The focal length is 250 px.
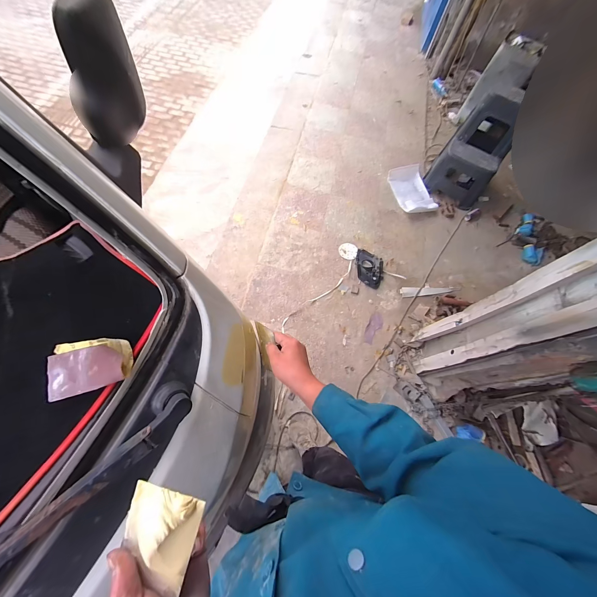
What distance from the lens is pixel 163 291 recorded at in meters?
0.425

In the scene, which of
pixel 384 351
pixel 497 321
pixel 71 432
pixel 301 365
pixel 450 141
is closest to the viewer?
pixel 71 432

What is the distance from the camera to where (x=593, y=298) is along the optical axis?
73.0 centimetres

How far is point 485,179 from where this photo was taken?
6.645ft

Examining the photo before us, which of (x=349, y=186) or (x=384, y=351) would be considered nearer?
(x=384, y=351)

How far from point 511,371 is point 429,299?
2.316 feet

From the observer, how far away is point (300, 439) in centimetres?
132.3

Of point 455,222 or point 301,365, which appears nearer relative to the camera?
point 301,365

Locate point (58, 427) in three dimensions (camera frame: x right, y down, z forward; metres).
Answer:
(-0.340, 0.183, 0.361)

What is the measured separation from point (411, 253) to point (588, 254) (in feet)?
3.774

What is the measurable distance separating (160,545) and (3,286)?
1.454 feet

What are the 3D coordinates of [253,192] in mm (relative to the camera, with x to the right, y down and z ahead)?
(-355, -837, 2021)

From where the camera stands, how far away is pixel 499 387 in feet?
4.374

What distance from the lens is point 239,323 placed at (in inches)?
20.24

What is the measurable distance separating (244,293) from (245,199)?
811 mm

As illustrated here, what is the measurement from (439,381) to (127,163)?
158.7 cm

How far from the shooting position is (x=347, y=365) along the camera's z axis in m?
1.529

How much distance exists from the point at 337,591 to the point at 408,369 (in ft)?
4.778

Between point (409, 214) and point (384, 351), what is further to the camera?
point (409, 214)

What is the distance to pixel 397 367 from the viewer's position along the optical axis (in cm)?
153.0

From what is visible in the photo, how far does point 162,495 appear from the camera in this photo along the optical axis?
10.14 inches

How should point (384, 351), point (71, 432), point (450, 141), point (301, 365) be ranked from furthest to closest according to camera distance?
point (450, 141) > point (384, 351) > point (301, 365) > point (71, 432)

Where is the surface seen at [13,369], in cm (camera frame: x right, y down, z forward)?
(-41.4, 10.4, 37.1)
